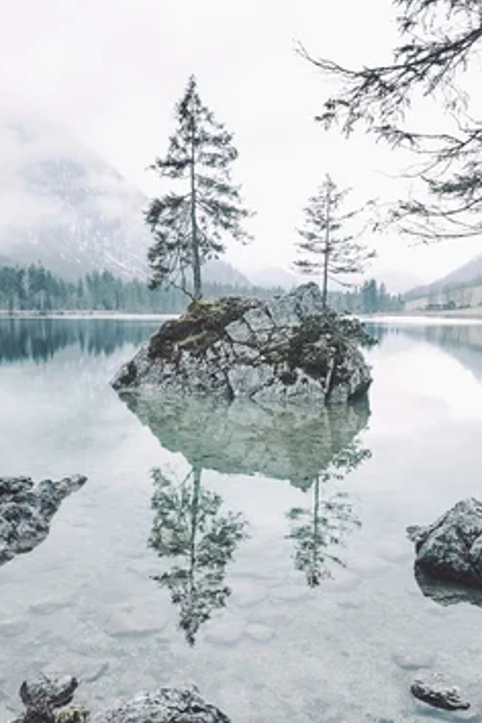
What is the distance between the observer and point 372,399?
30.9 m

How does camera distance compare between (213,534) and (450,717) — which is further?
(213,534)

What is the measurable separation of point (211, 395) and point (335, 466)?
47.0ft

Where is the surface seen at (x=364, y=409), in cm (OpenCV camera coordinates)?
(589, 241, 2757)

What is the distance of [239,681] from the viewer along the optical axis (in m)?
6.33

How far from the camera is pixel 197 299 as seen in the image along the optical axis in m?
34.3

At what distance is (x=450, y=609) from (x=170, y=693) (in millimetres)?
4821

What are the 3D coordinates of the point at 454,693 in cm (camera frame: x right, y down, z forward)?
(239, 370, 599)

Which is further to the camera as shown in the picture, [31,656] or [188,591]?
[188,591]

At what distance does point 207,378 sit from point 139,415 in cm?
630

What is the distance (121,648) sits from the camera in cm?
695

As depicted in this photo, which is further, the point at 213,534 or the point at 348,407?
the point at 348,407

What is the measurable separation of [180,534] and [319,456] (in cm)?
768

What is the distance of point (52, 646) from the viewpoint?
22.9 feet

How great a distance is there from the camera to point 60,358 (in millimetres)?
49570

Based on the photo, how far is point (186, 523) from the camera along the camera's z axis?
38.6ft

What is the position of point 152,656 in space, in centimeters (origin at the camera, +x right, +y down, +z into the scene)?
(-111, 368, 676)

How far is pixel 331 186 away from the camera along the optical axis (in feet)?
177

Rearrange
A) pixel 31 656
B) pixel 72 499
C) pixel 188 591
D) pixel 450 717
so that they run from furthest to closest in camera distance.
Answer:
pixel 72 499
pixel 188 591
pixel 31 656
pixel 450 717

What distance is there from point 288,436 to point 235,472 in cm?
553

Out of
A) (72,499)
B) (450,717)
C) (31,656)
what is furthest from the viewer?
(72,499)

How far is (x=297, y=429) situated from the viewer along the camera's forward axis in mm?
22406

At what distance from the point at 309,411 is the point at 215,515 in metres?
15.0
